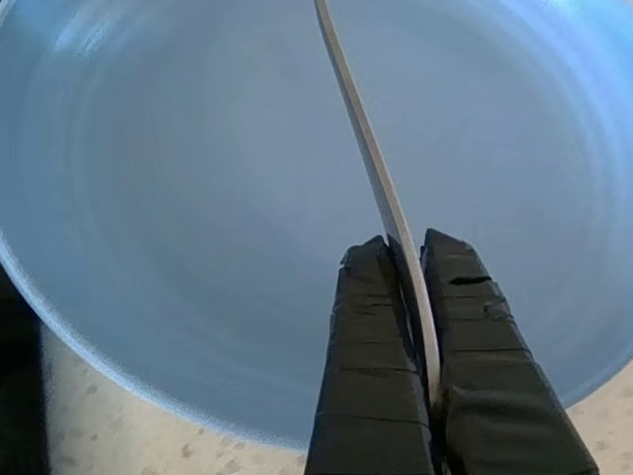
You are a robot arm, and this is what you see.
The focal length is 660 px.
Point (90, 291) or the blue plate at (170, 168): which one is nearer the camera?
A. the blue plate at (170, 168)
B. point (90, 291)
B.

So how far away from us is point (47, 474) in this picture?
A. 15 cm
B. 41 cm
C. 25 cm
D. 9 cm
A.

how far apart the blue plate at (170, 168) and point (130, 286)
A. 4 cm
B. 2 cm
A.

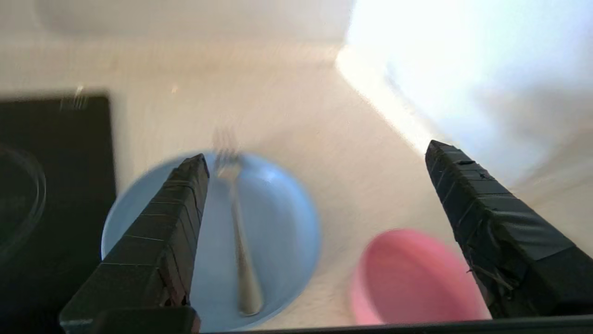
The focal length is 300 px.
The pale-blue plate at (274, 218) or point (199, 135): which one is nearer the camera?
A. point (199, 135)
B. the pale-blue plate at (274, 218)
B.

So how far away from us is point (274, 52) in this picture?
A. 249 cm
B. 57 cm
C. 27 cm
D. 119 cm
B.

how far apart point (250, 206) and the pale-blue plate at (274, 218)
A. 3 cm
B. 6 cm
A.

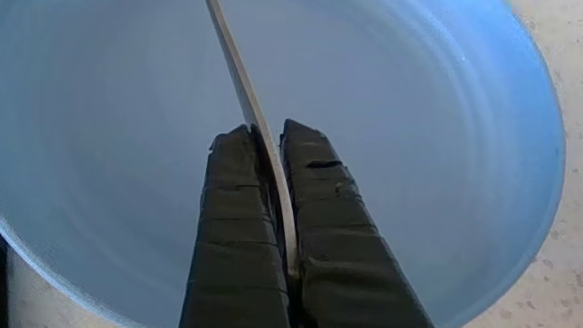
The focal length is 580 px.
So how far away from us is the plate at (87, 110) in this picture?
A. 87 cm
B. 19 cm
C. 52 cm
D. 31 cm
B.

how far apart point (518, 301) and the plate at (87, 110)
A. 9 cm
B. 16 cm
B.

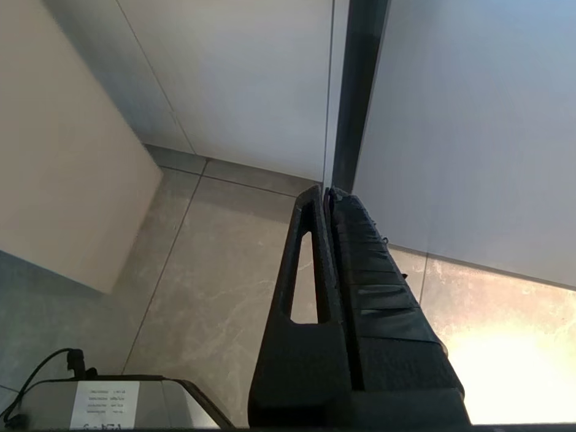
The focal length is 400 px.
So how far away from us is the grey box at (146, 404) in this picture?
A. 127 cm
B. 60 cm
B.

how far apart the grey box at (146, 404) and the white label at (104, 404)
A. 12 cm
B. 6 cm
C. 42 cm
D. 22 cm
B.

